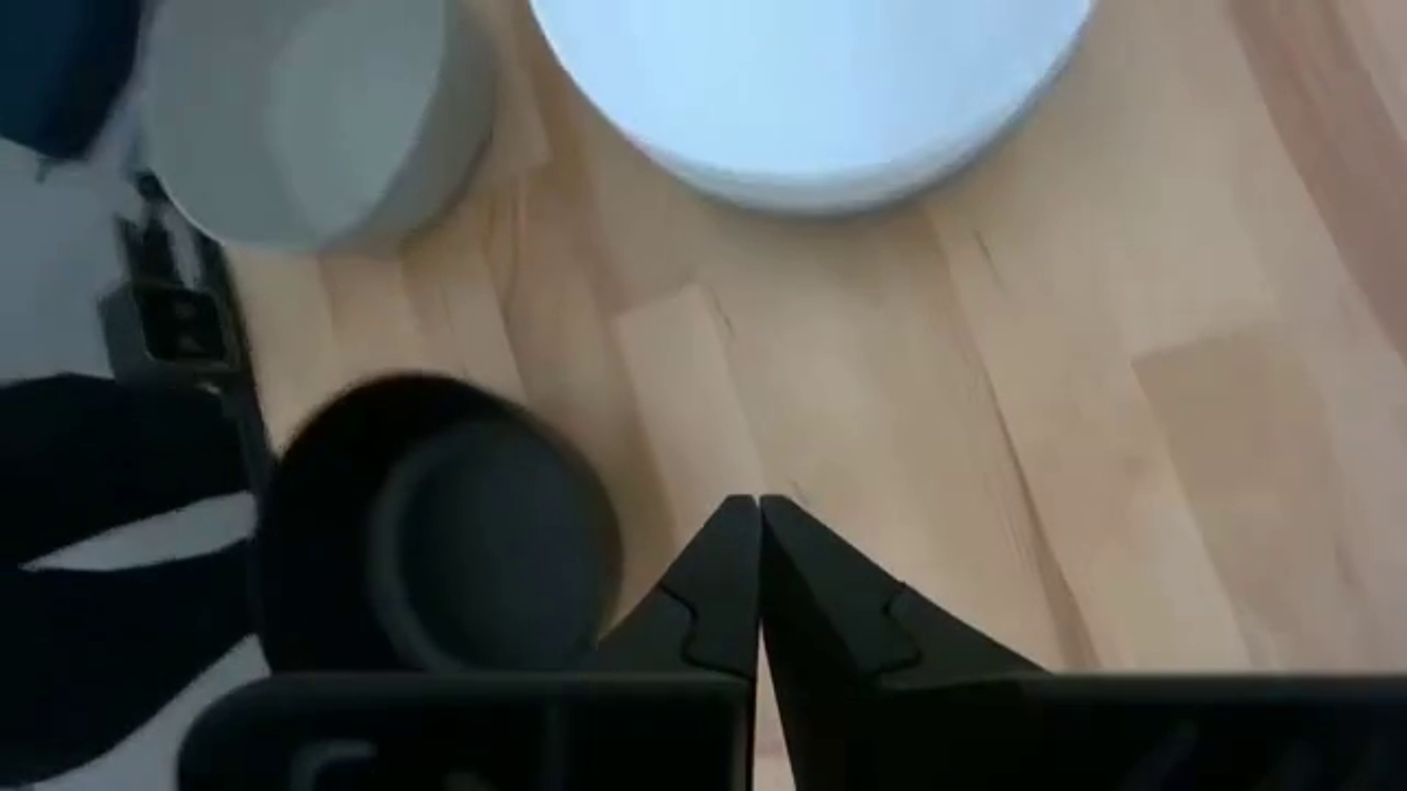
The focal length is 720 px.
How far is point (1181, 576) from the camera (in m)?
0.241
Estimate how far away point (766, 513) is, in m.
0.099
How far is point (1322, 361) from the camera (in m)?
0.232
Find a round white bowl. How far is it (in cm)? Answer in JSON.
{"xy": [319, 97], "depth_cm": 35.5}
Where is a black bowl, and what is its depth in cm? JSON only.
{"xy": [436, 539], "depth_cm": 32.8}
